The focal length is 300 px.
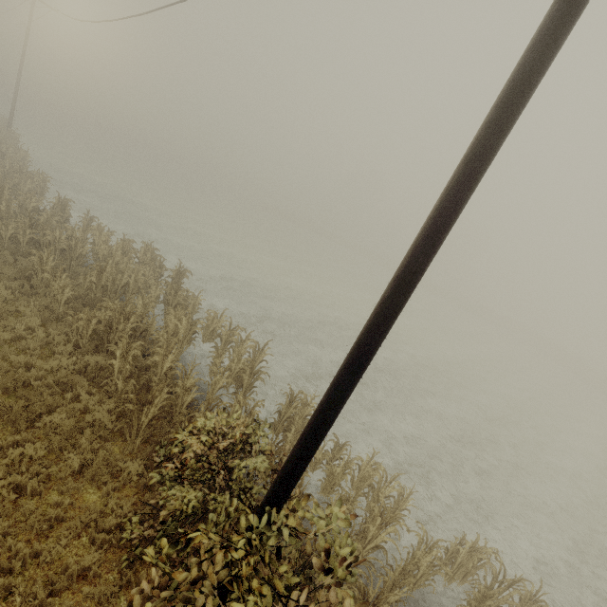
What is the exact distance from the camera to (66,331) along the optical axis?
9.70 m

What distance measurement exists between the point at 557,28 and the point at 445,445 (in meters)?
14.7

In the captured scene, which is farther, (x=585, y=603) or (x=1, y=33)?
(x=1, y=33)

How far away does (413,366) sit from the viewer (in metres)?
20.4

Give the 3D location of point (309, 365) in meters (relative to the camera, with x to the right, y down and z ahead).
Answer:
(0.30, 3.04, 14.87)

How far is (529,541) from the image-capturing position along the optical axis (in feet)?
34.2

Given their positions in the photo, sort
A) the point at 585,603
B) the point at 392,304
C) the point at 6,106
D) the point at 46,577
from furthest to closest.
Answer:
1. the point at 6,106
2. the point at 585,603
3. the point at 46,577
4. the point at 392,304

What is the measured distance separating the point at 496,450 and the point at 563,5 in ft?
57.7

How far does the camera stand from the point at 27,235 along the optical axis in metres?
12.2

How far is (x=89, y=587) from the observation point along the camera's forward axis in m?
5.04

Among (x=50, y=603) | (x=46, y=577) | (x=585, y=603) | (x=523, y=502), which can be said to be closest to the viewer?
(x=50, y=603)

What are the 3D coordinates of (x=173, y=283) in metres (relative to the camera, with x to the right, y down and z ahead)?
(-5.92, -0.93, 13.79)

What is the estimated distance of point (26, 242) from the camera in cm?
1233

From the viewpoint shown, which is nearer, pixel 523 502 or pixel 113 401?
pixel 113 401

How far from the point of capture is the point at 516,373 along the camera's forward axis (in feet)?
101

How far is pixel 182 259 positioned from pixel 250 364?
12.3 meters

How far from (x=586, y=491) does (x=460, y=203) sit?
20.6 meters

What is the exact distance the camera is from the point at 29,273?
437 inches

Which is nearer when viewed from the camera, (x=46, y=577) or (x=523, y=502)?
(x=46, y=577)

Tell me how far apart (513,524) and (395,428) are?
487 centimetres
